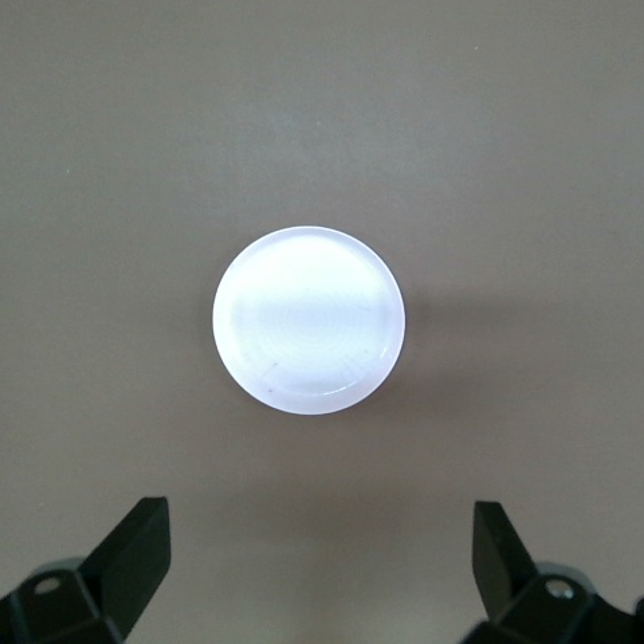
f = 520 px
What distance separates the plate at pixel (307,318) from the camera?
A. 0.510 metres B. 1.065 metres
A.
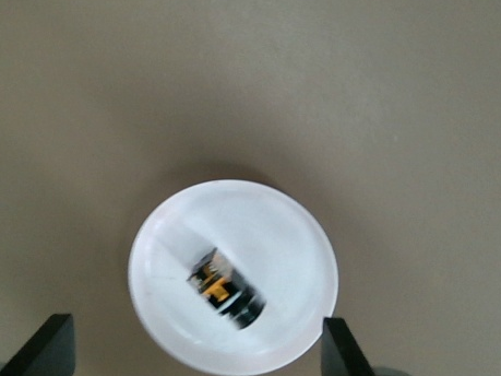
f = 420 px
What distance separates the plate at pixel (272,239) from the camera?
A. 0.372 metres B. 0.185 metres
A.
